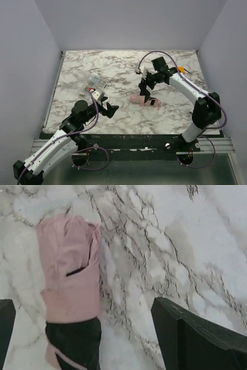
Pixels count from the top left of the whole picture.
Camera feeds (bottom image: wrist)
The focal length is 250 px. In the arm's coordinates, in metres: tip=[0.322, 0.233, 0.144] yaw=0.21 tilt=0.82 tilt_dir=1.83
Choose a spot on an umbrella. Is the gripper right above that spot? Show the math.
Umbrella: pixel (69, 277)
Where the gripper would land: (90, 289)
Gap right in the image ≈ -0.018 m
Gap up in the image ≈ 0.012 m
Image right, in the arm's axes = (cos(yaw), sin(yaw)) = (cos(0.21), sin(0.21)) = (0.978, 0.208)
Image up, in the arm's axes = (-sin(yaw), cos(yaw)) = (-0.208, 0.978)
Move = gap right × image right + gap up × image up = -0.018 × (0.978, 0.208) + 0.012 × (-0.208, 0.978) = (-0.020, 0.008) m
Target = tip + move = (0.322, 0.233) + (-0.020, 0.008) = (0.302, 0.241) m
Length of the move = √((-0.020)² + 0.008²) = 0.022 m
Lined up (within 0.02 m)? 0.022 ≥ 0.02, so no
